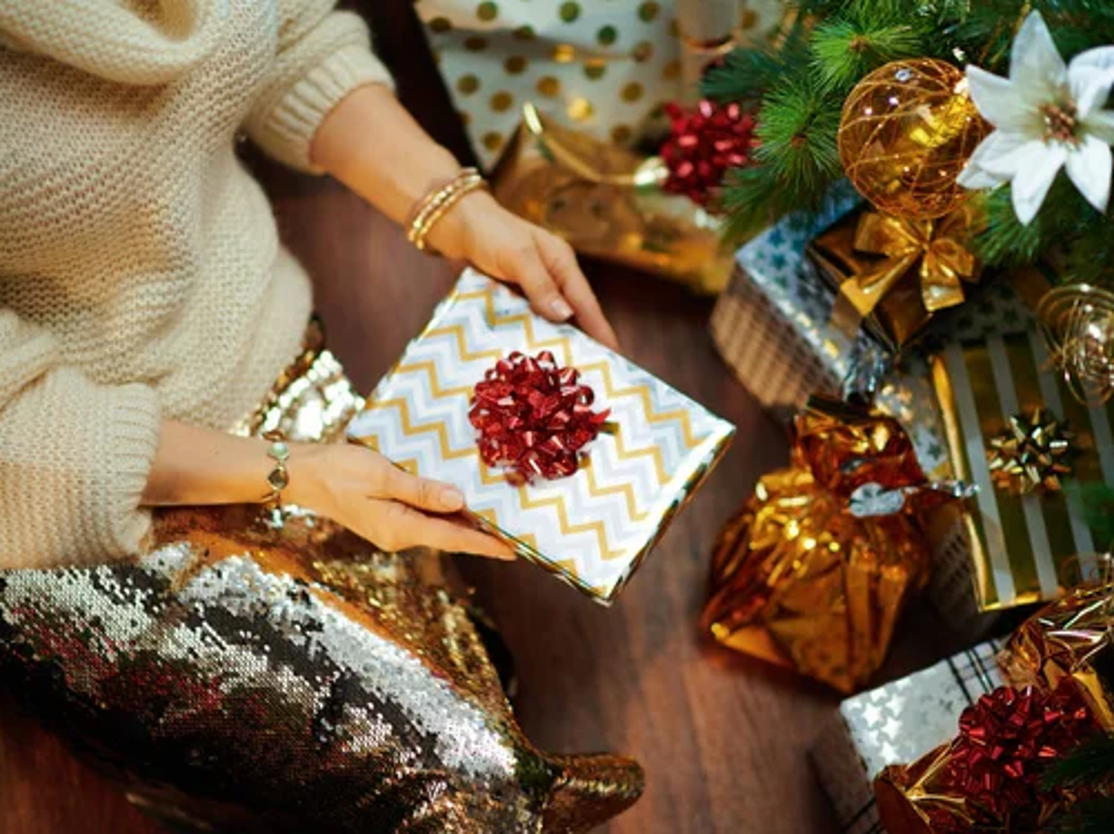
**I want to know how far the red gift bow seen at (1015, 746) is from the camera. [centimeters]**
122.2

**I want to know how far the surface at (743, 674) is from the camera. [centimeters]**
157.2

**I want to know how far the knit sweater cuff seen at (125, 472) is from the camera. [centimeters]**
118.3

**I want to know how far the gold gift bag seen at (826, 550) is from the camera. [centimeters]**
146.2

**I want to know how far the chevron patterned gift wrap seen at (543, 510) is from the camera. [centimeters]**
123.5

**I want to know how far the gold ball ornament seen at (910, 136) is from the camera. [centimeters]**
116.2

